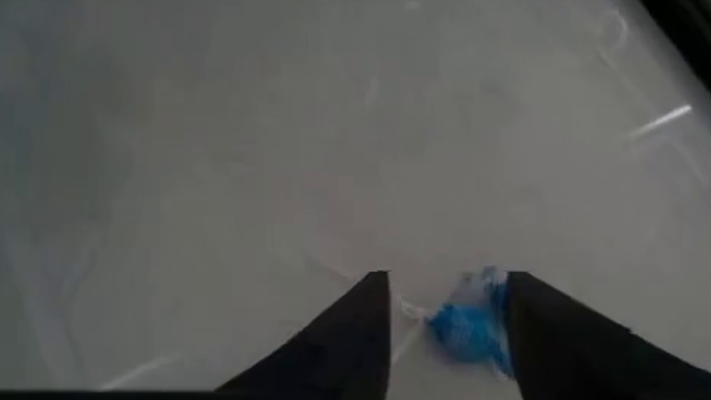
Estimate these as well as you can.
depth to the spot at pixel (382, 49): 0.229 meters
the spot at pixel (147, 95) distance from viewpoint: 0.206 meters
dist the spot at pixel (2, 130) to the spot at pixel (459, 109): 0.180 meters
